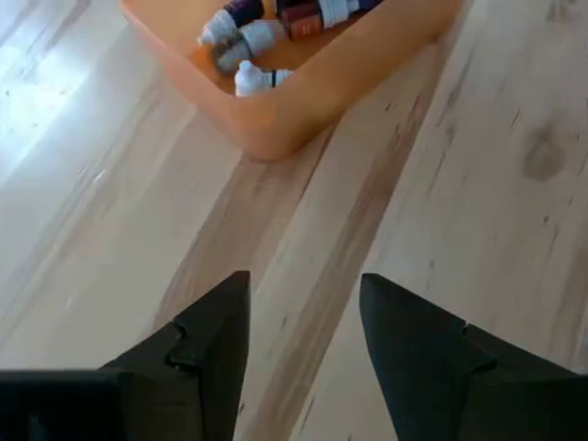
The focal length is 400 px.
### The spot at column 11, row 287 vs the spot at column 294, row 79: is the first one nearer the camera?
Nope

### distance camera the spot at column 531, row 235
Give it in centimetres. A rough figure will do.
21 cm

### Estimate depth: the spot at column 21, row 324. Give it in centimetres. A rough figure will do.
22 cm

